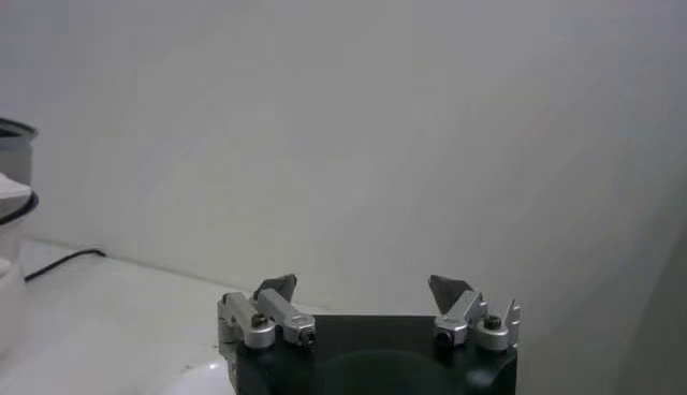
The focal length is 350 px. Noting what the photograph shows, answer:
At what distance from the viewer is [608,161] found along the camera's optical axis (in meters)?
0.466

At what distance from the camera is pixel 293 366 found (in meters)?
0.128

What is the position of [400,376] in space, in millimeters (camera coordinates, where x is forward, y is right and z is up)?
(124, 19, -63)

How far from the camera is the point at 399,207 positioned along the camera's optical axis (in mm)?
512

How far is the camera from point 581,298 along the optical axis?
50.5 centimetres

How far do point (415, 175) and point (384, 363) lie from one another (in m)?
0.391

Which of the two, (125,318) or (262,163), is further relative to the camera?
(262,163)

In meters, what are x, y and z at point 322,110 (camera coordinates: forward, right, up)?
(0.501, -0.036, 0.127)

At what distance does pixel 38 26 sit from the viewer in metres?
0.541

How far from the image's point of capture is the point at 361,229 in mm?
525

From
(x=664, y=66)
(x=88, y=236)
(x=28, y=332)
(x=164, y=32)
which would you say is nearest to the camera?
(x=28, y=332)

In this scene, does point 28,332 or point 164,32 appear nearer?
point 28,332

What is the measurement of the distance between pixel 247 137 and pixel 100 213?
0.945 feet

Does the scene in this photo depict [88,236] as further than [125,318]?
Yes

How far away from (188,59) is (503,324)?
1.777ft

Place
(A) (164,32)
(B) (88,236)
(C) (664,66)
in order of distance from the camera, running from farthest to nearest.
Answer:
(B) (88,236), (A) (164,32), (C) (664,66)

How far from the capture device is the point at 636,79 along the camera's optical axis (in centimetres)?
44.4

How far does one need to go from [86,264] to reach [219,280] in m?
0.206

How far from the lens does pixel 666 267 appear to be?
482 millimetres

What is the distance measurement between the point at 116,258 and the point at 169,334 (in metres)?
0.242

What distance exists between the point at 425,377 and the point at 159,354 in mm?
375

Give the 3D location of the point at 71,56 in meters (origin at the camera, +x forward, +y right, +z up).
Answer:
(0.541, -0.429, 0.221)

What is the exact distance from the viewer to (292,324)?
143 millimetres
